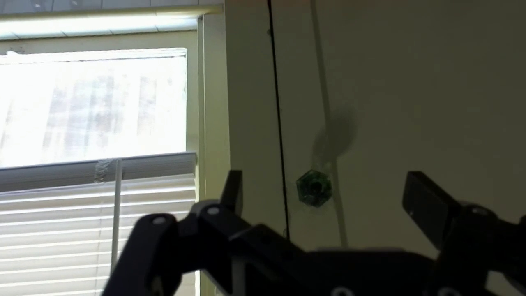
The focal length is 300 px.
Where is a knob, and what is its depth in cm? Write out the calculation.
Pixel: (314, 188)
Opposite edges: (313, 169), (315, 206)
Size in the image = √((315 − 313)² + (206 − 169)²) = 37 px
True size ≈ 2.9 cm
Depth = focal length × true size / size in the image = 300 × 2.9 / 37 = 23.5 cm
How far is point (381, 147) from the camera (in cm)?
27.7
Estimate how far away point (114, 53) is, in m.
0.71
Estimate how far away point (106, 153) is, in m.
0.66
